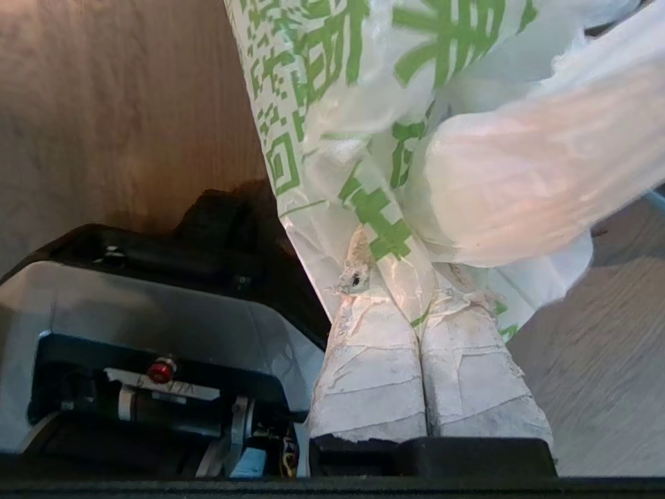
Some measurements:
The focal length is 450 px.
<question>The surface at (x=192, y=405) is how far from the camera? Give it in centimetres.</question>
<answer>Its depth is about 50.7 cm.</answer>
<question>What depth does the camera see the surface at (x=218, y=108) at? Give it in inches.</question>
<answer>23.8 in.</answer>
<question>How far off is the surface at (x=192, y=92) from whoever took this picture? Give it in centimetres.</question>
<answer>Looks like 60.0 cm.</answer>
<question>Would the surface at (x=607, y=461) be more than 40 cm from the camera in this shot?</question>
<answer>Yes.</answer>
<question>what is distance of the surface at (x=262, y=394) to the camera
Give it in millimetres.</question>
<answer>It's about 492 mm away.</answer>
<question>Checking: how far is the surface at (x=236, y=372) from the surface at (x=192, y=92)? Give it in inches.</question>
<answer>Estimated: 14.4 in.</answer>
